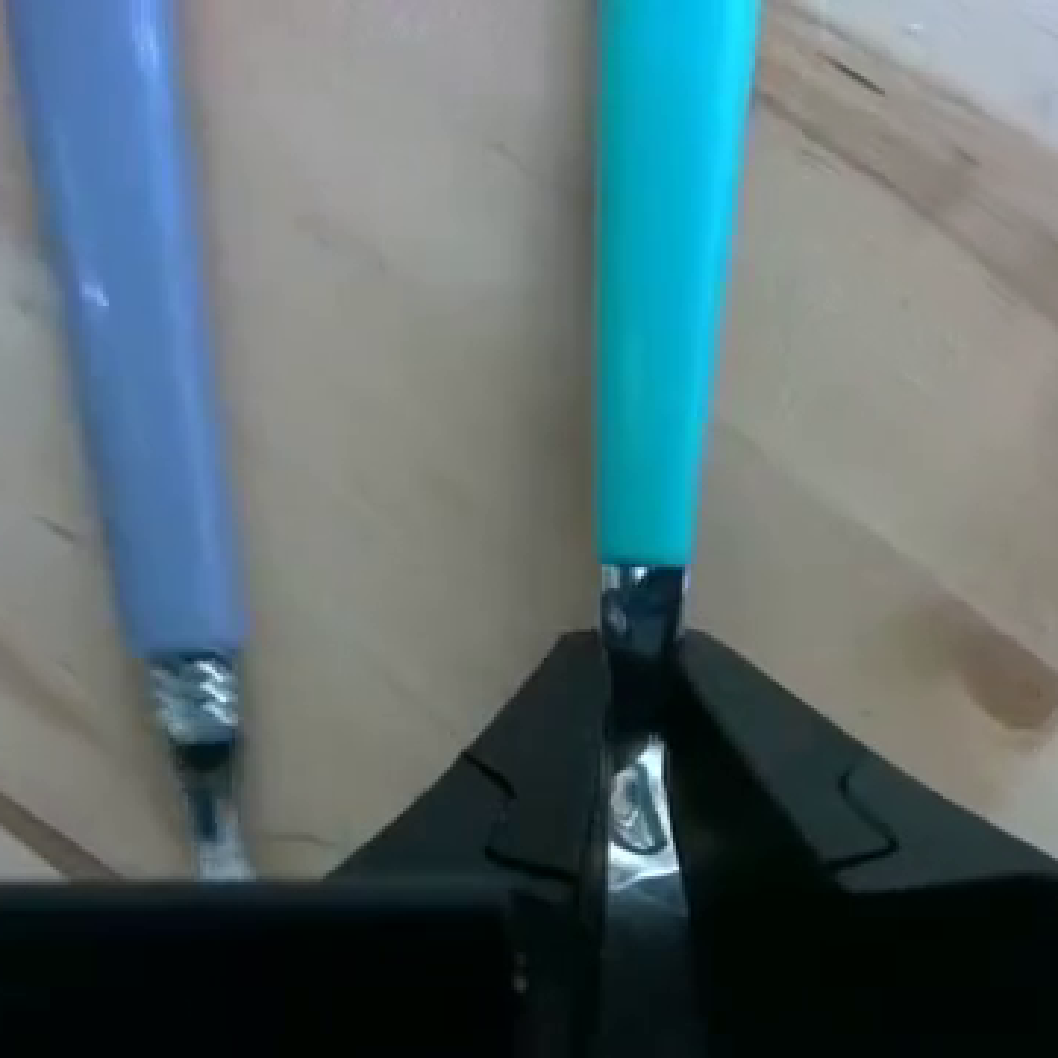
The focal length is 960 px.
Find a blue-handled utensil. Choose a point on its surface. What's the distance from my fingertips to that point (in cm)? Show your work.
Where the fingertips would meet: pixel (666, 691), depth: about 10.9 cm
Blue-handled utensil: pixel (92, 45), depth: about 10.6 cm
Forward = object depth - fingertip depth = 10.6 - 10.9 = -0.3 cm
Right of the fingertips: about -6.4 cm
Down from the fingertips: about -7.2 cm
Total distance = sqrt(forward^2 + right^2 + down^2) = sqrt((-0.3)^2 + (-6.4)^2 + (-7.2)^2) = 9.6 cm
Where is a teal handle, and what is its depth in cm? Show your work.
Pixel: (680, 204)
Opposite edges: (599, 280), (725, 284)
Apparent span = sqrt((725 - 599)^2 + (284 - 280)^2) = 126 px
Actual span: about 1.4 cm
Distance from the camera = focal length * actual span / apparent span = 960 * 1.4 / 126 = 10.7 cm
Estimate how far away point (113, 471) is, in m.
0.11
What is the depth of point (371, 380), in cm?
11.6
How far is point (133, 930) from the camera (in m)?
0.04
